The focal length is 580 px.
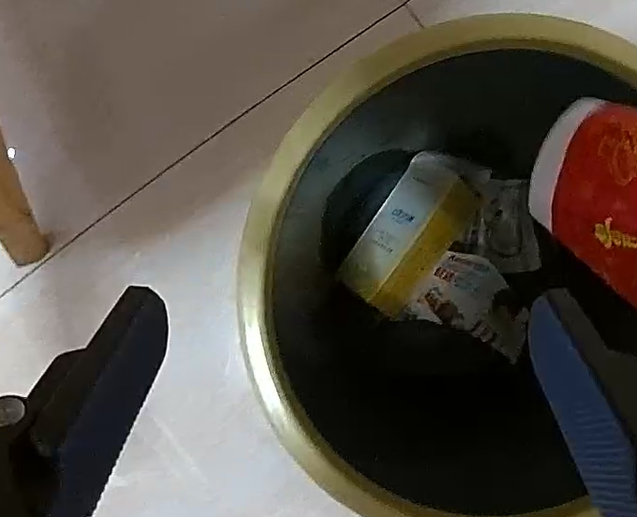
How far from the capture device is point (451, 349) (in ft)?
1.572

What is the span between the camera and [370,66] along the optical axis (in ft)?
0.825

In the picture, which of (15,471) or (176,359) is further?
(176,359)

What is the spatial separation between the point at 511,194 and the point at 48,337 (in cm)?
45.7

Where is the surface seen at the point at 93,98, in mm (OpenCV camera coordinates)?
(-226, -149, 526)

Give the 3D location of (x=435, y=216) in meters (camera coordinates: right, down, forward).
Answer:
(0.093, -0.032, 0.454)

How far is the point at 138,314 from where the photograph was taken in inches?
4.52

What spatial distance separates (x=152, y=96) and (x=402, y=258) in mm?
279

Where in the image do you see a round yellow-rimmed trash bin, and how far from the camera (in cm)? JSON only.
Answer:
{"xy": [274, 195], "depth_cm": 26.1}

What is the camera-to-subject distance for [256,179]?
20.03 inches

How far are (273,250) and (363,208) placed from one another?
21.5cm

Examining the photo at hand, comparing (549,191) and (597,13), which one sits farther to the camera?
(597,13)

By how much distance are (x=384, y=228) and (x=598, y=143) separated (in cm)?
27.9

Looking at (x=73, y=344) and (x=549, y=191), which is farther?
(x=73, y=344)

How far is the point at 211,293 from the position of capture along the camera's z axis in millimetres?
515

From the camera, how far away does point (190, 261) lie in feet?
1.697

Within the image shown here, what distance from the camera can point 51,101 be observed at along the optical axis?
1.745 feet

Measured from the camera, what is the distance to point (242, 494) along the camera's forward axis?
519 millimetres

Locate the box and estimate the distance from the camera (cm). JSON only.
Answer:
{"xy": [409, 232], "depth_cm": 45.8}
